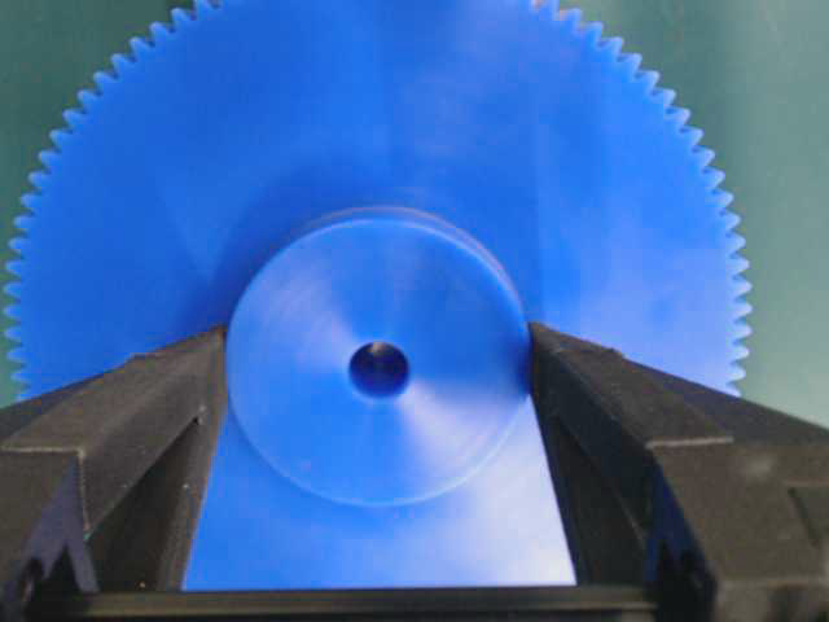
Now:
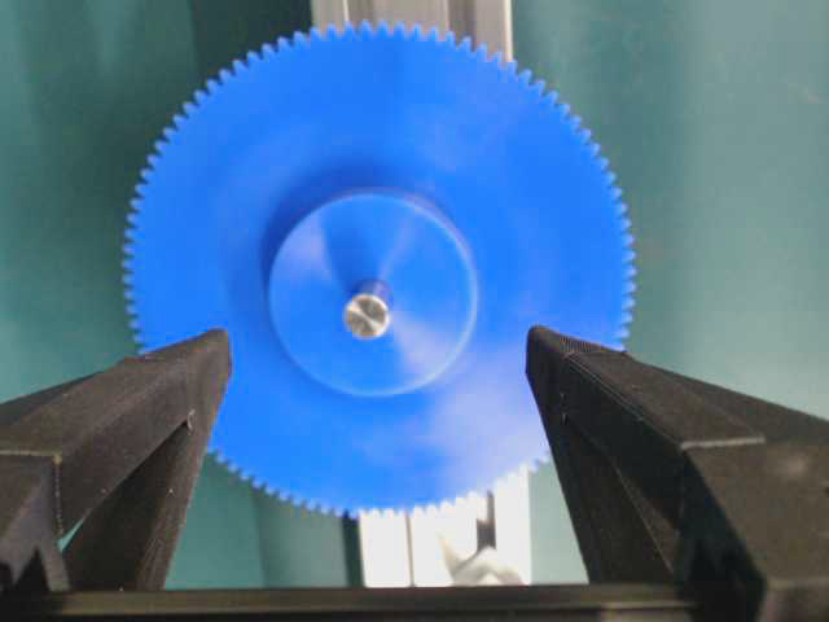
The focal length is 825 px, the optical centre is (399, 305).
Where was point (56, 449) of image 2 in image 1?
on the gripper
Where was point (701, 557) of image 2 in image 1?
on the gripper
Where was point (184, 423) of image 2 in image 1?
on the gripper
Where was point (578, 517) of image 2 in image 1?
on the gripper
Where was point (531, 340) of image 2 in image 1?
on the gripper
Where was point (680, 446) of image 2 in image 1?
on the gripper
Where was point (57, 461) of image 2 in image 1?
on the gripper
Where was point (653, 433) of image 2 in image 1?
on the gripper
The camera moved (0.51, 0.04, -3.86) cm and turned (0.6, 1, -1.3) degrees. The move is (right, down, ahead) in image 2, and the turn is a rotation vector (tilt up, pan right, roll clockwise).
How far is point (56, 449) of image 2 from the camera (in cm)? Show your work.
In image 1: it moves with the camera, so can't triangulate
Depth by eye ~ 10.0 cm
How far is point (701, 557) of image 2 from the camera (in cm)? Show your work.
In image 1: it moves with the camera, so can't triangulate
Depth by eye ~ 9.3 cm
